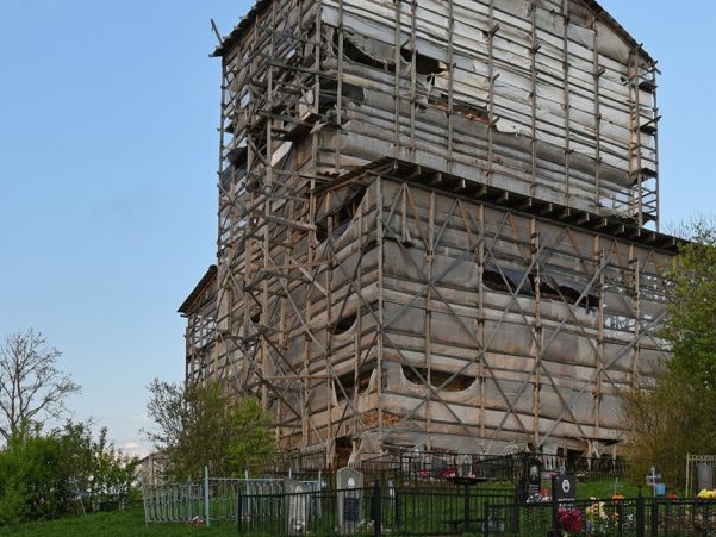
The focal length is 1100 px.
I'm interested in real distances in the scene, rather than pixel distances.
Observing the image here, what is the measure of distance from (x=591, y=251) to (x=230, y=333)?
645 inches

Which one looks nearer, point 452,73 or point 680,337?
point 680,337

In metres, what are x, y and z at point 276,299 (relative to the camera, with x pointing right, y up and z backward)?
(-3.48, -1.34, -48.23)

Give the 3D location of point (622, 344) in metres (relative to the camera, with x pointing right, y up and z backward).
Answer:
(11.65, -3.36, -47.87)

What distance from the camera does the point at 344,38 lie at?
157 feet

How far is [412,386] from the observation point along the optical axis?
4136 centimetres

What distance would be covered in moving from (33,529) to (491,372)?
61.9 feet

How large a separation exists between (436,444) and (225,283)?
15059 millimetres

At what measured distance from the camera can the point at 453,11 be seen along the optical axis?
5090 cm

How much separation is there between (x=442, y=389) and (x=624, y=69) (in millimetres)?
23426

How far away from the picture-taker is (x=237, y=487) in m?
28.9

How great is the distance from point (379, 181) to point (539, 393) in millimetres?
10996

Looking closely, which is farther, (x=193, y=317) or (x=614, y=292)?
(x=193, y=317)

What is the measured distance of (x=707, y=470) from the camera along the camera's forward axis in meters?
30.3

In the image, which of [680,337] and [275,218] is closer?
[680,337]

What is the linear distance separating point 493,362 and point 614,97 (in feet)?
61.9

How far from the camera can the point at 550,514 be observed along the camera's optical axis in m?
21.0

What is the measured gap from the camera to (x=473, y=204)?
4512cm

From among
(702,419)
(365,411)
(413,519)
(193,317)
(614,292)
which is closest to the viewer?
(413,519)

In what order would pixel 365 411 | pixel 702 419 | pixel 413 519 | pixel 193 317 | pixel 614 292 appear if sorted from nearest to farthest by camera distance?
pixel 413 519
pixel 702 419
pixel 365 411
pixel 614 292
pixel 193 317

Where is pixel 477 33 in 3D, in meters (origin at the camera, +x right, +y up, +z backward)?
(5.59, 11.01, -51.49)

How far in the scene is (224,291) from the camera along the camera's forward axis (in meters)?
52.4

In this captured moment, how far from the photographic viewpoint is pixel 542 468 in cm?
3349
